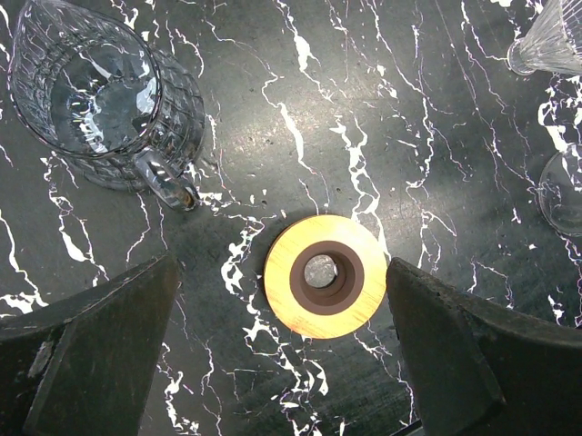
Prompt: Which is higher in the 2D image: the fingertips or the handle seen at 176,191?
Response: the handle seen at 176,191

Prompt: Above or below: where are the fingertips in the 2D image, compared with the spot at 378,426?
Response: above

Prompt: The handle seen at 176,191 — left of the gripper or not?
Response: yes

